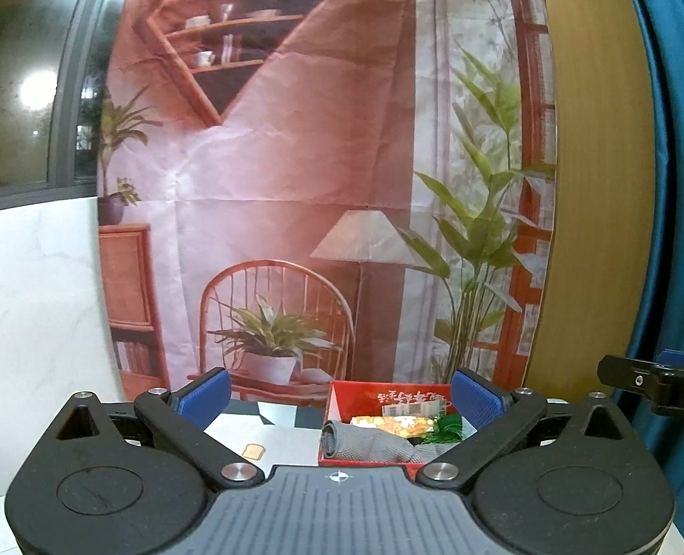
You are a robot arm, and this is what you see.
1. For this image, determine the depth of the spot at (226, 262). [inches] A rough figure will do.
Roughly 32 in.
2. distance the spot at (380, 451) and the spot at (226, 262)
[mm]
Roughly 572 mm.
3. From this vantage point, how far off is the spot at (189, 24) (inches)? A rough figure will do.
Roughly 25 in.
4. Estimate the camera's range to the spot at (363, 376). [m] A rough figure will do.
Roughly 0.86 m.
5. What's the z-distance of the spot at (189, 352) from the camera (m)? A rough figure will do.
Roughly 0.87 m.
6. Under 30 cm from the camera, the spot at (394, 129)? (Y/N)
N.
